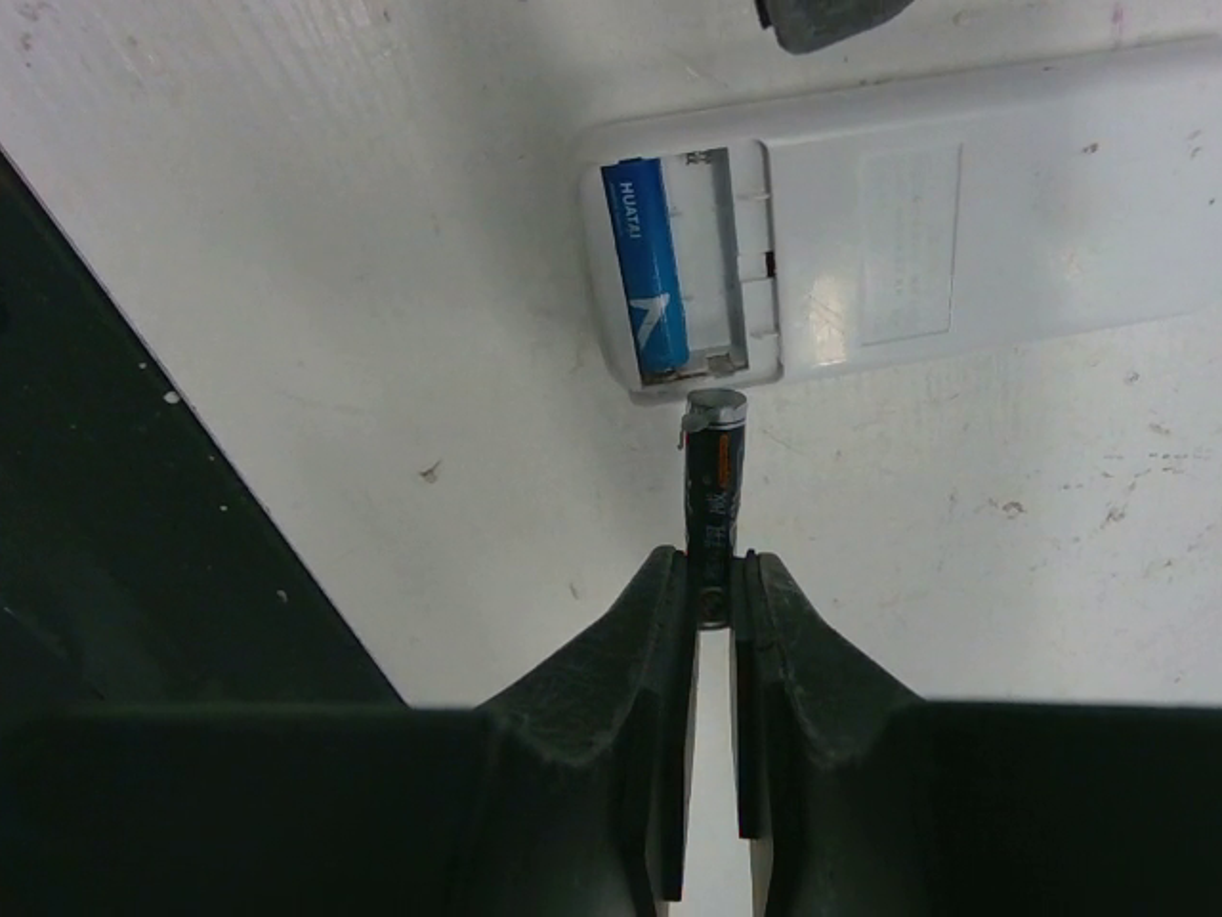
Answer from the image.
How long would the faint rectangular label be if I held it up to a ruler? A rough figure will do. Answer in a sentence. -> The overall length of the faint rectangular label works out to 4 cm.
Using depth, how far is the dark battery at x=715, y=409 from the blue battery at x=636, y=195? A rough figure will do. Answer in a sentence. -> Going straight from the dark battery at x=715, y=409 to the blue battery at x=636, y=195 covers 4 cm.
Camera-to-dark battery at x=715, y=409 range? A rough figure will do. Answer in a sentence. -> From the viewpoint of this photo, the dark battery at x=715, y=409 is 13 cm away.
